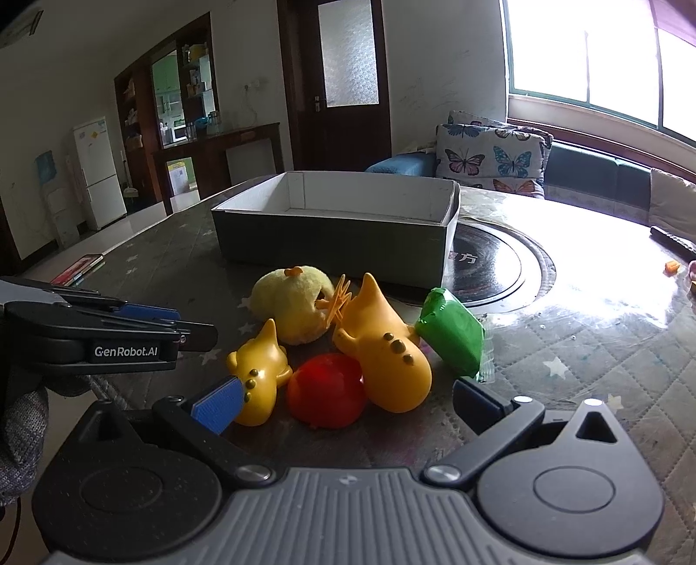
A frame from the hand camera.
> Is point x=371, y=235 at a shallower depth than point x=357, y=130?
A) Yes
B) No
A)
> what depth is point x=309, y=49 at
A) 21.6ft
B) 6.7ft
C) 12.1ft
B)
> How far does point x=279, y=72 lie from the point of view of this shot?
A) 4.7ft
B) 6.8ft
B)
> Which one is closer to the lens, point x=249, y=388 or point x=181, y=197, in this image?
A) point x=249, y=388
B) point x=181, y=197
A)
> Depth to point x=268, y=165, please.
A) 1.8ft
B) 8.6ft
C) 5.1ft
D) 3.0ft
B)
